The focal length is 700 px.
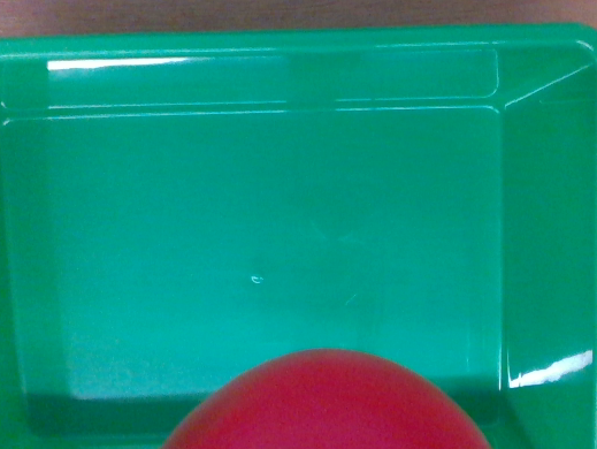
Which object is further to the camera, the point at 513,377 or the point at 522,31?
the point at 513,377

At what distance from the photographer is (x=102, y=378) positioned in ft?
1.687

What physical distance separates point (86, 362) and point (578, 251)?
34.2cm

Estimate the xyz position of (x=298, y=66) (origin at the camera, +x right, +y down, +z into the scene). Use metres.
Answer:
(0.000, -0.088, 0.391)

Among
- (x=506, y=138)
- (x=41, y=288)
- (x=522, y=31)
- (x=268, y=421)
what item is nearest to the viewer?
(x=268, y=421)

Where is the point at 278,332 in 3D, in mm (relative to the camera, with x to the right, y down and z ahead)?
(-14, 77, 503)

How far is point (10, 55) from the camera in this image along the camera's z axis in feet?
1.204

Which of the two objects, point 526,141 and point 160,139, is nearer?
point 526,141

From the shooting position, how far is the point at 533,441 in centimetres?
46.5

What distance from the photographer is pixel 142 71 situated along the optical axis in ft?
1.359

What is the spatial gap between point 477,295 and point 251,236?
166 mm

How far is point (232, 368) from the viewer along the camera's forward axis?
0.508 m

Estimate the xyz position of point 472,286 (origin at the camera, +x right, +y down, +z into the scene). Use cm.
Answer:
(12.3, 4.4, 49.1)

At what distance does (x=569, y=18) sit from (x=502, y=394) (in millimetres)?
265

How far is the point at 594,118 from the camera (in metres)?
0.356

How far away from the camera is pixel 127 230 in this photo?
50.1cm

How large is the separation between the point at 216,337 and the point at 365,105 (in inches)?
7.68

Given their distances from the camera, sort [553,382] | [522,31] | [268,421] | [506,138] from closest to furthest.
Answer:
[268,421] < [522,31] < [553,382] < [506,138]

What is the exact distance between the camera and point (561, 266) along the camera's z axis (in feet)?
1.324

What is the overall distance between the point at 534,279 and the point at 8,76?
0.336m

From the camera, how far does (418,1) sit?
1.557 feet

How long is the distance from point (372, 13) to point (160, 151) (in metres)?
0.173

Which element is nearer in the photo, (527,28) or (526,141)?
(527,28)
